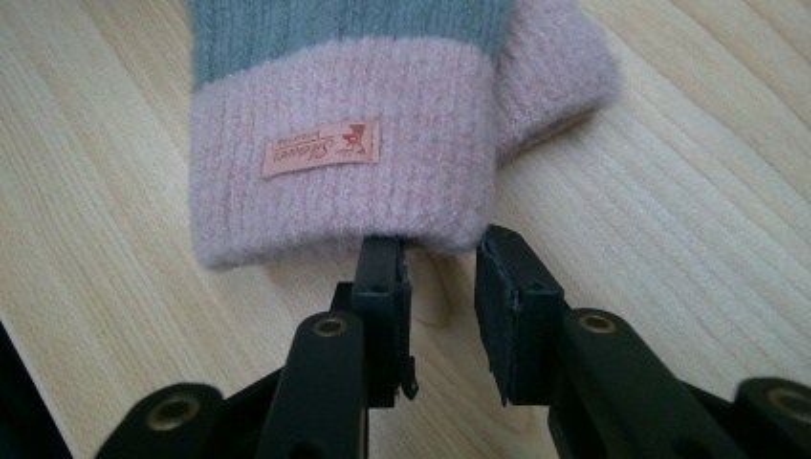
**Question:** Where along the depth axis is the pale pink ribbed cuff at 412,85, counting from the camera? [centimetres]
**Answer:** Close to 10.9 cm.

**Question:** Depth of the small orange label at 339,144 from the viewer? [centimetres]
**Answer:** Its depth is about 10.6 cm.

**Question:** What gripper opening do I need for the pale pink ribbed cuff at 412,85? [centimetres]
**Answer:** It measures about 8.3 cm.

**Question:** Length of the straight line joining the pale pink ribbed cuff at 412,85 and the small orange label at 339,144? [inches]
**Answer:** It's about 1.0 in.

